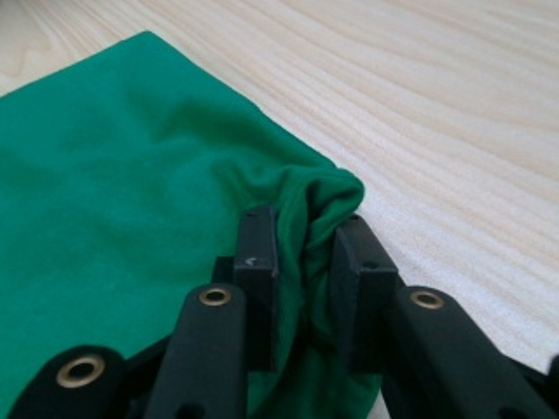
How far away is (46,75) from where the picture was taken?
0.177 metres

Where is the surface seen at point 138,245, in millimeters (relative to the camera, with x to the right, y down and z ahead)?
(-41, 10, 108)

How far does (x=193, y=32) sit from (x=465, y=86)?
0.134 m

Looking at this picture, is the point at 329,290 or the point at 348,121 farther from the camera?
the point at 348,121

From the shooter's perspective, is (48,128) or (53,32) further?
(53,32)

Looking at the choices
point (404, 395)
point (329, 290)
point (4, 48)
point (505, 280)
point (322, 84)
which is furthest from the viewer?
point (4, 48)

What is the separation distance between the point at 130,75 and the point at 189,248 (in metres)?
0.107

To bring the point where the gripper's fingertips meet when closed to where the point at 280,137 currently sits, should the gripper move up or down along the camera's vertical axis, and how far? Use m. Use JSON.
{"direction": "up", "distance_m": 0.031}

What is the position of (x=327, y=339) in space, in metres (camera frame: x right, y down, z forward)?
(0.011, 0.030, 0.087)

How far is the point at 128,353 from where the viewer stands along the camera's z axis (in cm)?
8.8

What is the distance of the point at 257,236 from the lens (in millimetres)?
85

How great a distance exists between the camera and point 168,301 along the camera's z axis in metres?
0.095

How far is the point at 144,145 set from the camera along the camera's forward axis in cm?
14.6

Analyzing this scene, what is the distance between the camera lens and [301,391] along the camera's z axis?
0.271 feet

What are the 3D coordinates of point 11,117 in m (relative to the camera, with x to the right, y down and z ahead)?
(-0.120, -0.041, 0.162)

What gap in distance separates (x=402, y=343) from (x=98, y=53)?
7.56 inches

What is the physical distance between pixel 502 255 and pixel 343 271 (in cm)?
6.3

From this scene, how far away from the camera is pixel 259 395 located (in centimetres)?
8.1

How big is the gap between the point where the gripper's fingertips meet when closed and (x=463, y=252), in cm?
5.3

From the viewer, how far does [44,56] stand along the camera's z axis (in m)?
0.195

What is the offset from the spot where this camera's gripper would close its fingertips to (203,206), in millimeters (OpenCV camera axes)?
(-26, -7, 3)

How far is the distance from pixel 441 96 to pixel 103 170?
0.135m

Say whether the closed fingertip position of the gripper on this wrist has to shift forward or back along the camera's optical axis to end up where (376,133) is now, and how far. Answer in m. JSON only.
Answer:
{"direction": "forward", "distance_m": 0.034}

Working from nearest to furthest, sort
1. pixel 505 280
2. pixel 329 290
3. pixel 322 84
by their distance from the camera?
pixel 329 290 < pixel 505 280 < pixel 322 84

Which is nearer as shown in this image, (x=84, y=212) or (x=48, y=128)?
(x=84, y=212)

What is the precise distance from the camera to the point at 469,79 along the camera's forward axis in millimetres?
160
